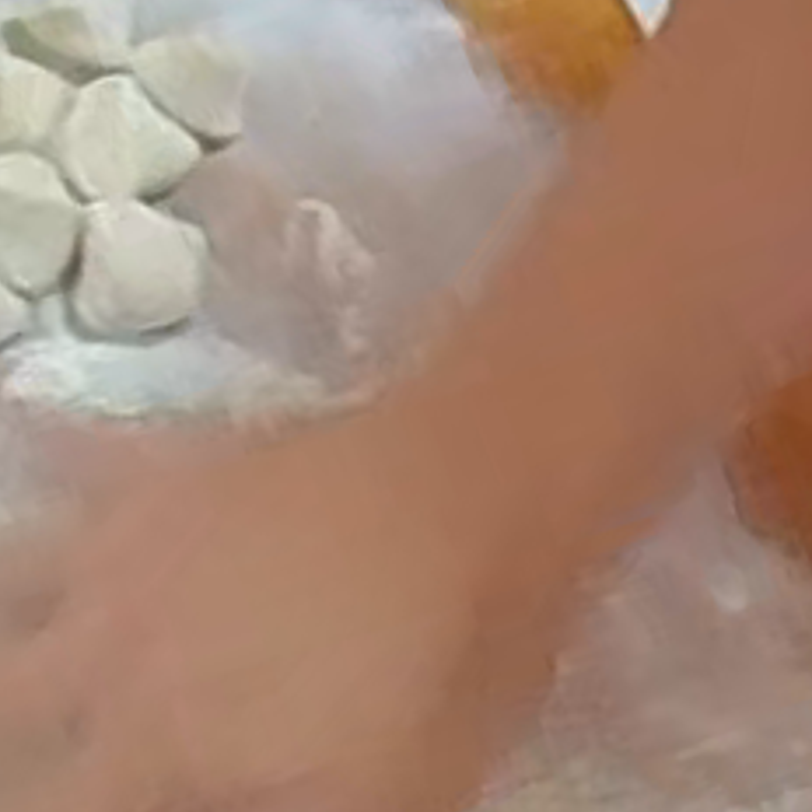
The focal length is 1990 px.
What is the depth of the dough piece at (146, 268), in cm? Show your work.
Edge pixels: (133, 199), (133, 338)
Real span ≈ 3.2 cm
Span in the image = 338 − 199 = 139 px
Distance = focal length × real span ÷ span in the image = 1990 × 3.2 ÷ 139 = 45.8 cm
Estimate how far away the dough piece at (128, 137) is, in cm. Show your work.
Edge pixels: (76, 92), (176, 187)
Real span ≈ 3.2 cm
Span in the image = √((176 − 76)² + (187 − 92)²) = 138 px
Distance = focal length × real span ÷ span in the image = 1990 × 3.2 ÷ 138 = 46.1 cm
